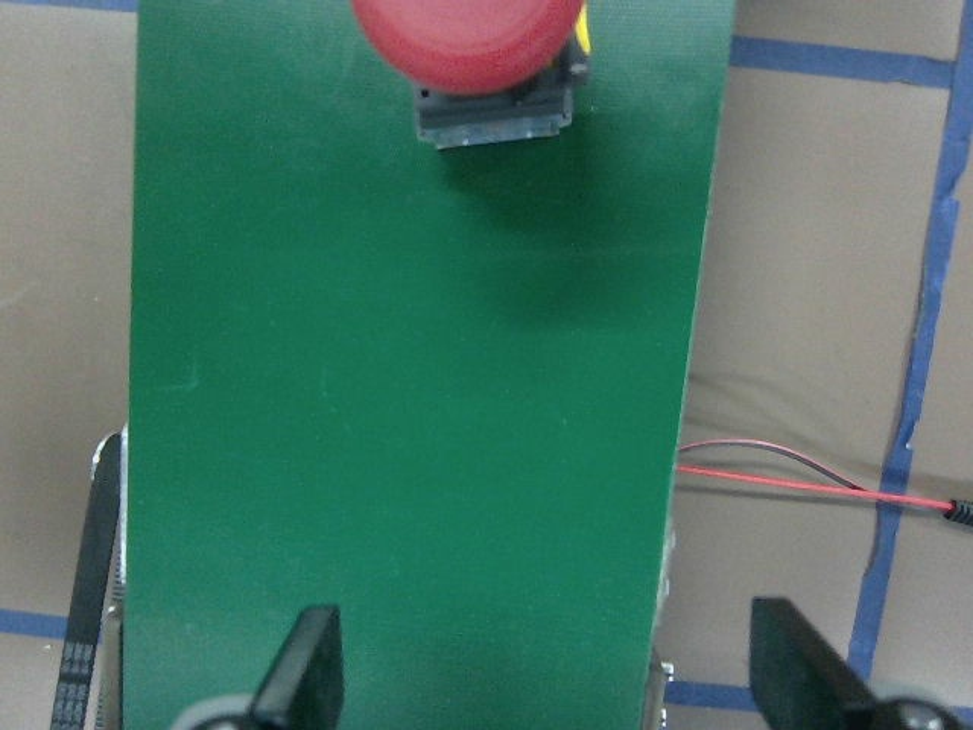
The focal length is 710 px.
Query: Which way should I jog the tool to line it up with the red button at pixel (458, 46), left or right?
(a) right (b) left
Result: b
